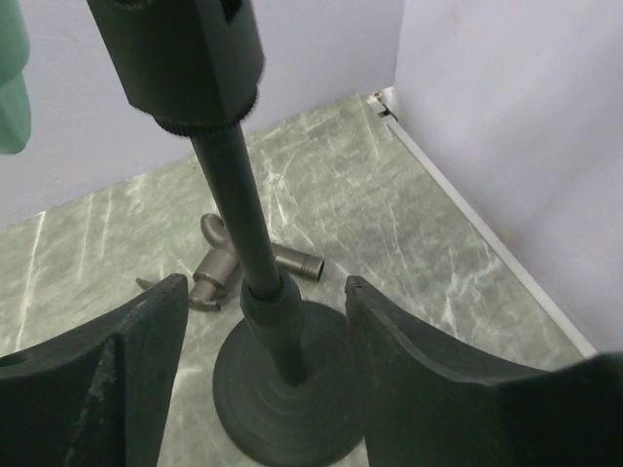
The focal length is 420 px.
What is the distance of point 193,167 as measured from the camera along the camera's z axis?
1.276 feet

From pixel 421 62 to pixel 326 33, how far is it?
3.62 inches

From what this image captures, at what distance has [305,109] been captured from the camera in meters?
0.42

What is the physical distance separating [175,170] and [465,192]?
0.27 metres

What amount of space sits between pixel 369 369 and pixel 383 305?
0.02 metres

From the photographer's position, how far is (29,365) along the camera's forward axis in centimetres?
6.8

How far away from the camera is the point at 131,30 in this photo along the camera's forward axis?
5.9 centimetres

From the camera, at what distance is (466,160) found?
1.259 feet

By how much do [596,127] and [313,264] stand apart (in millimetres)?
195

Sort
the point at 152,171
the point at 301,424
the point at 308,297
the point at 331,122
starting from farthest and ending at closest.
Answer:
the point at 331,122, the point at 152,171, the point at 308,297, the point at 301,424

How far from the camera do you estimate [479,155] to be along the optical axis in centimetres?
36.5

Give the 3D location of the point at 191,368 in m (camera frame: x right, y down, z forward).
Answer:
(-0.084, 0.094, 0.290)

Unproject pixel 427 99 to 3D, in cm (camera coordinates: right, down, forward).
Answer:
(10.8, -12.5, 40.1)

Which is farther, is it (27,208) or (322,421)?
(27,208)

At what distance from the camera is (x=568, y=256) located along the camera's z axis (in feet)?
1.04

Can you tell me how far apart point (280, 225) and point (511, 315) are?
184 mm

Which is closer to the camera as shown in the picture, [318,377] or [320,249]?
[318,377]

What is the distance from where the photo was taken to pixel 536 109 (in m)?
0.29

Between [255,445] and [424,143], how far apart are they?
1.049ft

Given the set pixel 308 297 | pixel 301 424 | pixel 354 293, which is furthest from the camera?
pixel 308 297

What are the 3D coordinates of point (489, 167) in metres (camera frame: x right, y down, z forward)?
(0.147, -0.055, 0.361)

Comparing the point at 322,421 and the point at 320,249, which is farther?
the point at 320,249

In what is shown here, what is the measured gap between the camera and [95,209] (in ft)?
1.20
